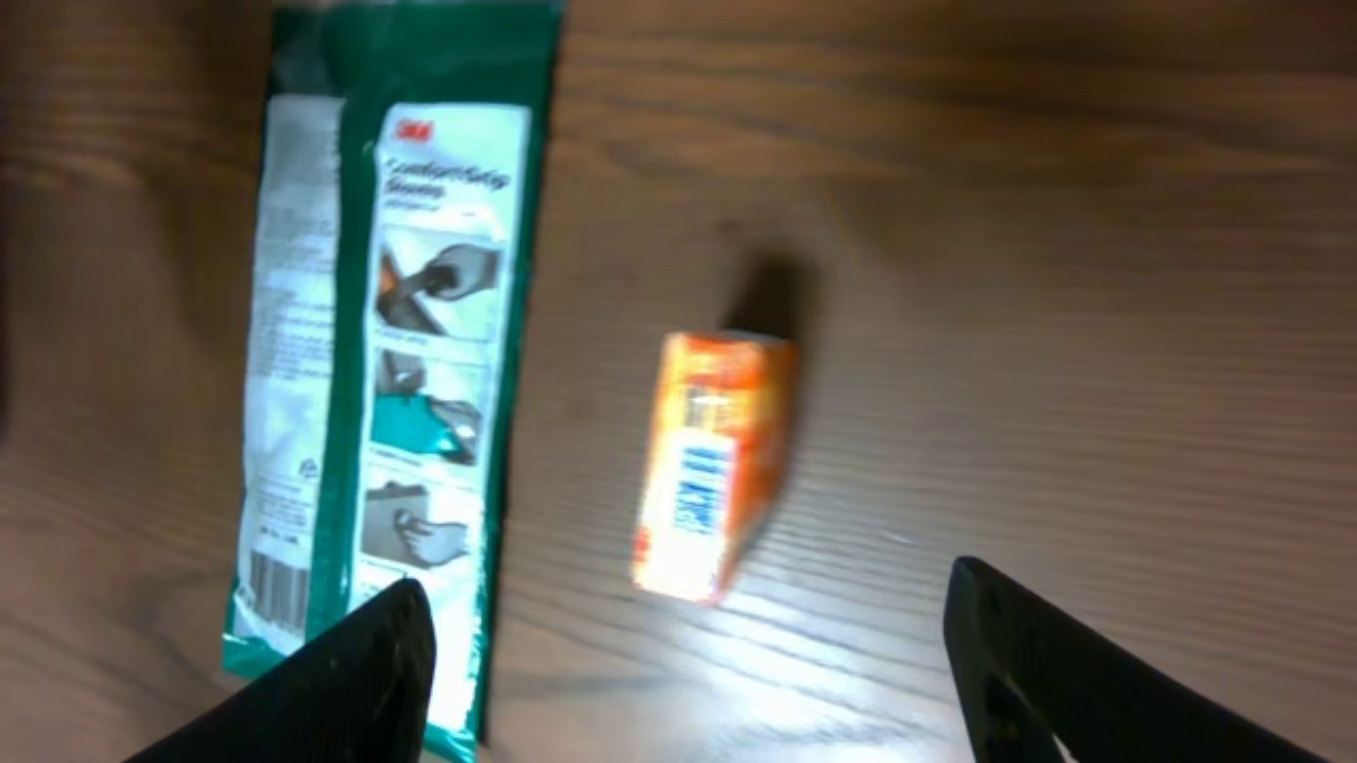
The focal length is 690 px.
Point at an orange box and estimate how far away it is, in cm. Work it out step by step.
Pixel: (724, 395)
Opposite edges: (695, 601), (735, 333)
Apparent size = √((735 - 695)² + (601 - 333)²) = 271 px
True size ≈ 7.5 cm
Distance from the camera = focal length × true size / apparent size = 690 × 7.5 / 271 = 19.1 cm
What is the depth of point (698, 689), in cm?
24.9
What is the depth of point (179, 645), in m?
0.34
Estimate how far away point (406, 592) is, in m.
0.09
